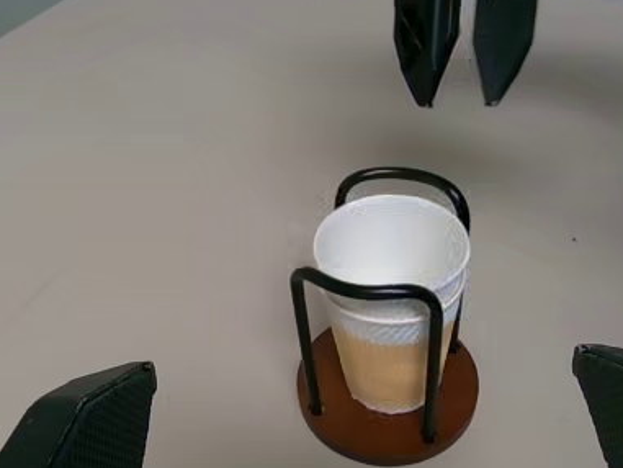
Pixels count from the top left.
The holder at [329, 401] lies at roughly 346 mm from the camera.
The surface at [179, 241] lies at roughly 469 mm from the camera.
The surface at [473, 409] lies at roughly 338 mm from the camera.
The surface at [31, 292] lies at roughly 443 mm from the camera.
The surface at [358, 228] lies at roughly 309 mm from the camera.
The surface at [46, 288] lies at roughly 444 mm from the camera.
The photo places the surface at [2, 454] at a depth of 69 mm.
